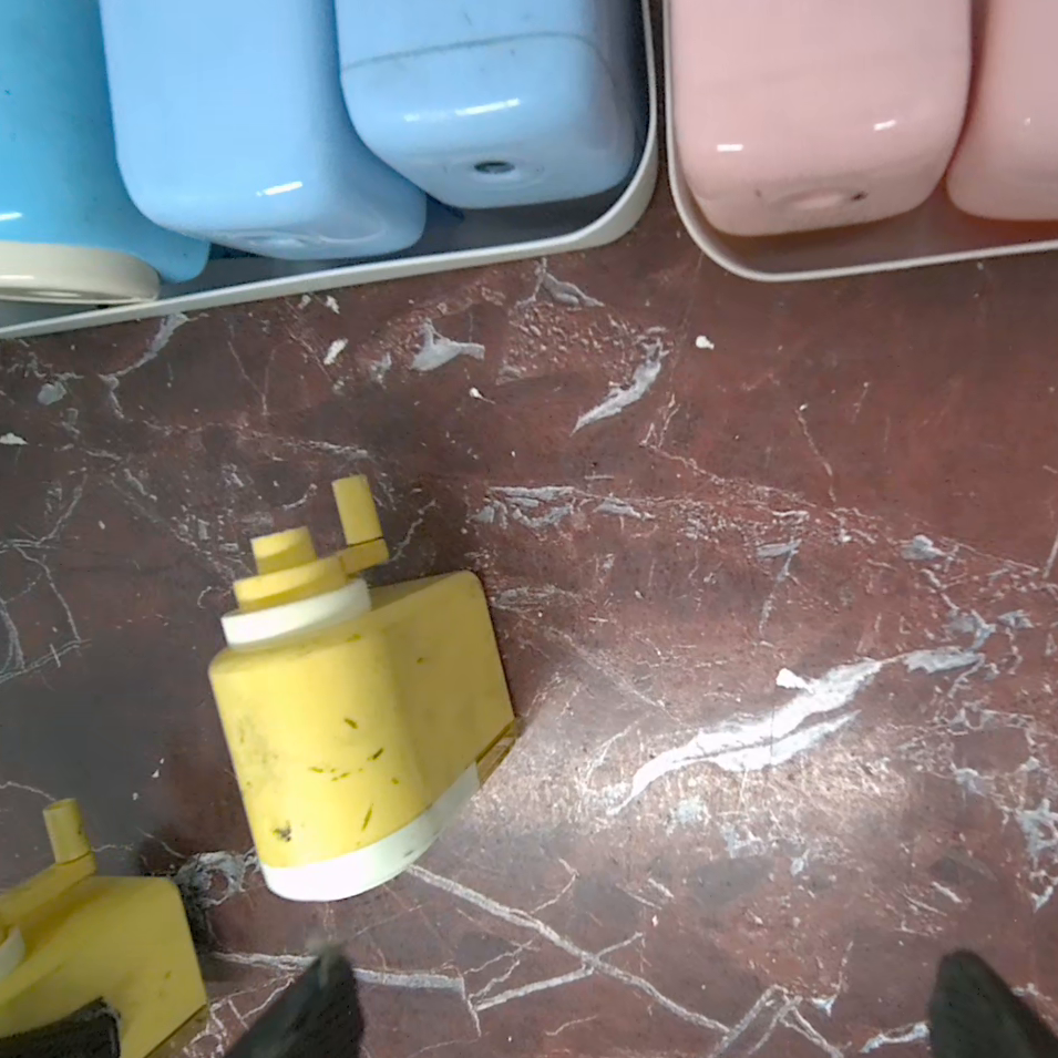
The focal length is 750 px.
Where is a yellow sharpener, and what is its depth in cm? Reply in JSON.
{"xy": [359, 679], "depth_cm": 18.3}
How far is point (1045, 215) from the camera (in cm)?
16.6
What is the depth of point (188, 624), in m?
0.28
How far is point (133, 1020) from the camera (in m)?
0.26
